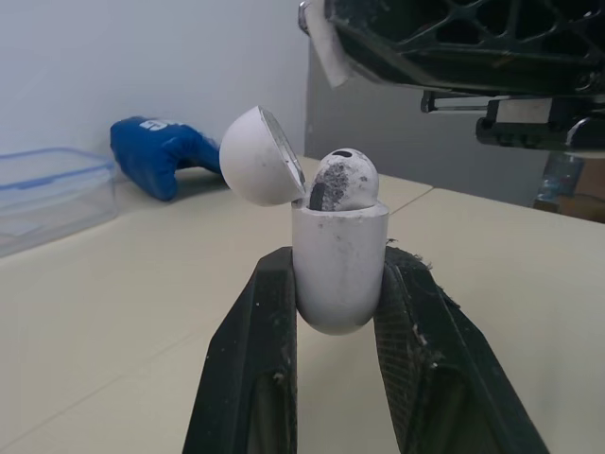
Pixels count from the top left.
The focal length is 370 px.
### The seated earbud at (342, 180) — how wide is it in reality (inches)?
I'd say 0.5in.

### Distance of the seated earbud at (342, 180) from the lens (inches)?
The camera is 2.9in from the seated earbud at (342, 180).

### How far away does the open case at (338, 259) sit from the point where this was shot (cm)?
About 7.4cm from the camera.

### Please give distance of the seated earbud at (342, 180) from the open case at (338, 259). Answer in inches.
~0.6in

